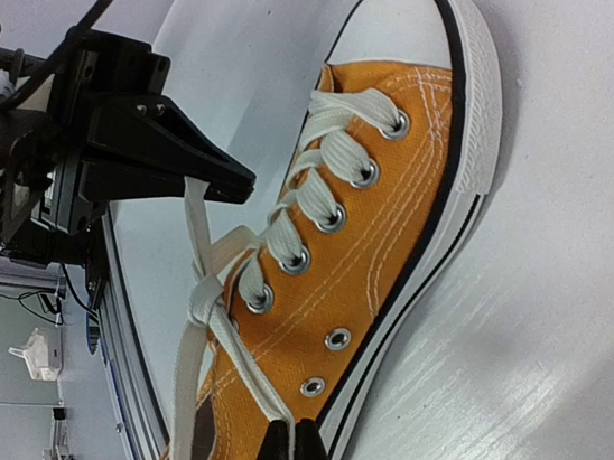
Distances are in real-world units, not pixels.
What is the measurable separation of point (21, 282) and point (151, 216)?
53.9cm

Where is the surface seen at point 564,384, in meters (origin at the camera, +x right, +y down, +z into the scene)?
(0.083, 0.049, 0.098)

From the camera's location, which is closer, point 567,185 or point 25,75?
point 567,185

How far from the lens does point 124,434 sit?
33.2 cm

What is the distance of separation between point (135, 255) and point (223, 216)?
20.0cm

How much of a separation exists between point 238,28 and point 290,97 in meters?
0.132

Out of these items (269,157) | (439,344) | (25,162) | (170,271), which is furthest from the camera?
(170,271)

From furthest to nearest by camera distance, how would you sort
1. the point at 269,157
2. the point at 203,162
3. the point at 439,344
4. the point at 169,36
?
the point at 169,36 → the point at 269,157 → the point at 203,162 → the point at 439,344

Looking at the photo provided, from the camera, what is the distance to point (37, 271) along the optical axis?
0.680 meters

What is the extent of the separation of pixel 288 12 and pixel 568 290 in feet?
0.810

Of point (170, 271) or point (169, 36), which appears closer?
point (170, 271)

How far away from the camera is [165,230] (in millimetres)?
345

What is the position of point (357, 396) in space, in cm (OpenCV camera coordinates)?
(2.0, 6.5, 14.1)

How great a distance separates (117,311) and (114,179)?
0.302 meters

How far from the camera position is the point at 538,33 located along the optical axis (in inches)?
4.66

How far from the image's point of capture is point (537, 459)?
3.83 inches

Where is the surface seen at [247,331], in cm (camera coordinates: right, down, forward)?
(-1.9, 3.2, 11.9)

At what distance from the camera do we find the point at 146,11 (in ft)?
1.628

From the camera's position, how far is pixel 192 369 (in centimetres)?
12.0

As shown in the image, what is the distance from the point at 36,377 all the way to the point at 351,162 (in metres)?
0.959

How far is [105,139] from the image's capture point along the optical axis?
0.148 metres

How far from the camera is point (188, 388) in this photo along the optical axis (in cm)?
11.9

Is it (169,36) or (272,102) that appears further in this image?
(169,36)
